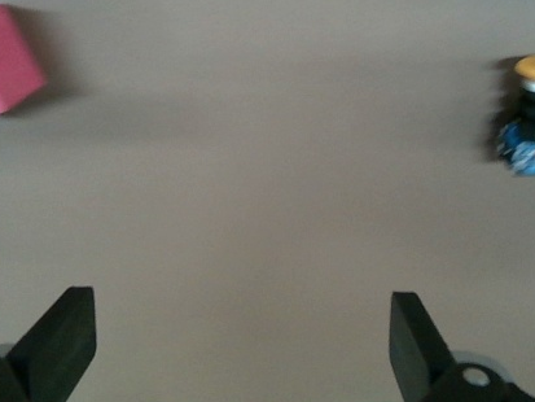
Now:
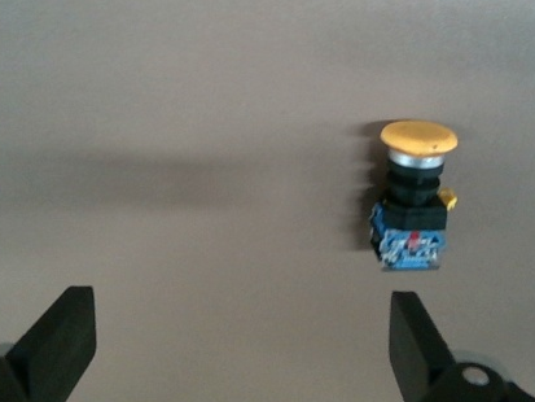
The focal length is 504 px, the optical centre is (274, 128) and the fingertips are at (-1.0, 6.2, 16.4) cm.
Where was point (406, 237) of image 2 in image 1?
out of view
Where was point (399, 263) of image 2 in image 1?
[527, 170]
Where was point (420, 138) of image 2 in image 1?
out of view
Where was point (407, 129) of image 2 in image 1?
out of view
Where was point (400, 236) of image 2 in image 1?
[531, 147]
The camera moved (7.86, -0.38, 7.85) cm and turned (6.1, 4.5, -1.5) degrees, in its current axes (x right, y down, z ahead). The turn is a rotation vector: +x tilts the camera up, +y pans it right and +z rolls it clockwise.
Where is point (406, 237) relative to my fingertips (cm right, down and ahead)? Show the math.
In image 1: out of view, so can't triangulate
Estimated depth ≈ 26.9 cm
Right of the camera = (x - centre x) × depth / focal length = (406 - 274) × 26.9 / 504 = 7.0 cm
Down from the camera = (y - centre y) × depth / focal length = (237 - 128) × 26.9 / 504 = 5.8 cm
From the fingertips = (right, down, depth) - fingertips = (7.0, 5.8, 26.9) - (-1.0, 6.2, 16.4) = (8.0, -0.4, 10.5) cm
Is that point where the fingertips would close? no
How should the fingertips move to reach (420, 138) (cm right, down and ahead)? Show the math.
In image 1: out of view, so can't triangulate
Estimated depth ≈ 25.8 cm
Right of the camera = (x - centre x) × depth / focal length = (420 - 274) × 25.8 / 504 = 7.5 cm
Down from the camera = (y - centre y) × depth / focal length = (138 - 128) × 25.8 / 504 = 0.5 cm
From the fingertips = (right, down, depth) - fingertips = (7.5, 0.5, 25.8) - (-1.0, 6.2, 16.4) = (8.5, -5.7, 9.4) cm
Is that point where the fingertips would close? no
